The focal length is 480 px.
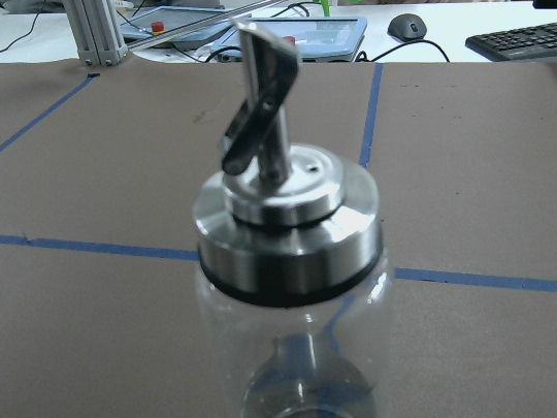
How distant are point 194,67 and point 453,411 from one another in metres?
0.57

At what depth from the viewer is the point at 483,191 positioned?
400mm

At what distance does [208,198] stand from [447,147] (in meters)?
0.38

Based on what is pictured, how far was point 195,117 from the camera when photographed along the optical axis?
0.55 meters

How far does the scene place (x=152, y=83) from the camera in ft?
2.12

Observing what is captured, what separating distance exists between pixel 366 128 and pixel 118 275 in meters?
0.29

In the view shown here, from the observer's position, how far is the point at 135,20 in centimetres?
116.6

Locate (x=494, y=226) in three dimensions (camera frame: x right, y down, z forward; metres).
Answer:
(0.165, 0.013, 0.363)

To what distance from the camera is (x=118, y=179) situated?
0.46m

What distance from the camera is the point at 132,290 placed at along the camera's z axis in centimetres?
33.7

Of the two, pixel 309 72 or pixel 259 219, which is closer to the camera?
pixel 259 219

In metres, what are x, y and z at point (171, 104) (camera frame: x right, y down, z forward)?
(-0.131, -0.128, 0.587)

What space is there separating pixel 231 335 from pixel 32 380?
0.699ft

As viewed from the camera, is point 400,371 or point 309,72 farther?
point 309,72

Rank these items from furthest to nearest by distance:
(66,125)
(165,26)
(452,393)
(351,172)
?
(165,26) → (66,125) → (452,393) → (351,172)

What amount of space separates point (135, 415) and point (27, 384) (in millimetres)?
73

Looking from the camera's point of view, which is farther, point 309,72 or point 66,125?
point 309,72

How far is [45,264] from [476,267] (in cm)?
31.7

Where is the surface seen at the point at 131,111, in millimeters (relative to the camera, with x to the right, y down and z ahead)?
(-178, -117, 578)

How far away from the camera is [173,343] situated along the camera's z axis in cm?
29.8

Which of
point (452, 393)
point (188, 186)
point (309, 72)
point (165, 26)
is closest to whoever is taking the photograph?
point (452, 393)

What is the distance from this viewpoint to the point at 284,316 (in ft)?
0.39

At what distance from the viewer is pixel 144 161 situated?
0.48m
